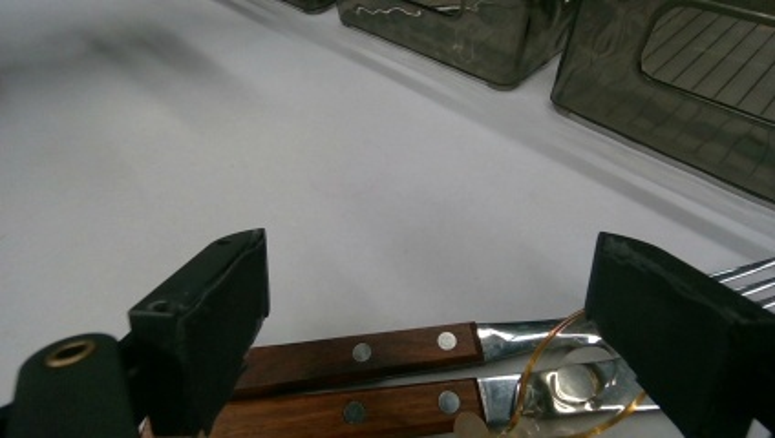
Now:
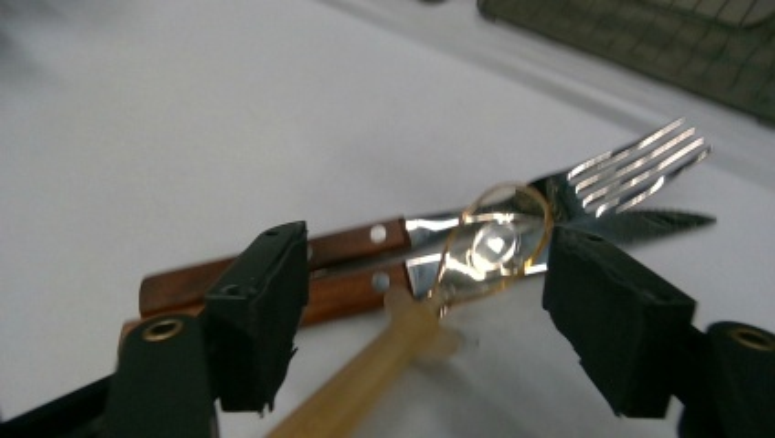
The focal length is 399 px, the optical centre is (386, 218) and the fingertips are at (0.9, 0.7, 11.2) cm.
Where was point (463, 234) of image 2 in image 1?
[548, 354]
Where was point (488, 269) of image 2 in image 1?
[578, 402]
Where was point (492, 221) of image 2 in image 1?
[585, 344]
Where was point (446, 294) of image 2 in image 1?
[529, 430]
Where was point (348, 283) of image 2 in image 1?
[410, 399]
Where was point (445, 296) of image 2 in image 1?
[527, 432]
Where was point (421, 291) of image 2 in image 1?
[495, 417]
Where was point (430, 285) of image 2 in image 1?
[505, 412]
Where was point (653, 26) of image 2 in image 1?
[747, 137]
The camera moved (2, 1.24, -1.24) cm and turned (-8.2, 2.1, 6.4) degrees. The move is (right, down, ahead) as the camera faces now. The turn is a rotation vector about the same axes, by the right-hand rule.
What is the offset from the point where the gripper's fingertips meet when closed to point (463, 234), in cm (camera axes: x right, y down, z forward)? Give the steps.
In image 1: (548, 354)
Lens distortion: small
Corrected for the turn = (548, 354) rotated by (8.2, -2.1, -6.4) degrees = (536, 275)
Parallax in x = 536 - 463 = 73 px
Pixels from centre = 536 - 386 = 150 px
Depth = (focal length × move right - pixels from centre × move ahead) / parallax = (399 × 2 - 150 × (-1.24)) / 73 = (798 - (-186)) / 73 = 984 / 73 = 13.5 cm
Right of the camera = (x - centre x) × depth / focal length = (463 - 386) × 13.5 / 399 = 2.6 cm
Down from the camera = (y - centre y) × depth / focal length = (234 - 218) × 13.5 / 399 = 0.5 cm
From the fingertips = (right, down, depth) - fingertips = (2.6, 0.5, 13.5) - (0.9, 0.7, 11.2) = (1.7, -0.2, 2.3) cm
Would closing now pinch that exact spot? no
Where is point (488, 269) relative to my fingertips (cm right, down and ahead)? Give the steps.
In image 1: (578, 402)
Lens distortion: small
Corrected for the turn = (578, 402) rotated by (8.2, -2.1, -6.4) degrees = (566, 314)
Parallax in x = 566 - 488 = 78 px
Pixels from centre = 566 - 386 = 180 px
Depth = (focal length × move right - pixels from centre × move ahead) / parallax = (399 × 2 - 180 × (-1.24)) / 78 = (798 - (-223.2)) / 78 = 1021.2 / 78 = 13.1 cm
Right of the camera = (x - centre x) × depth / focal length = (488 - 386) × 13.1 / 399 = 3.3 cm
Down from the camera = (y - centre y) × depth / focal length = (269 - 218) × 13.1 / 399 = 1.7 cm
From the fingertips = (right, down, depth) - fingertips = (3.3, 1.7, 13.1) - (0.9, 0.7, 11.2) = (2.4, 1.0, 1.9) cm
Would closing now pinch that exact spot? maybe
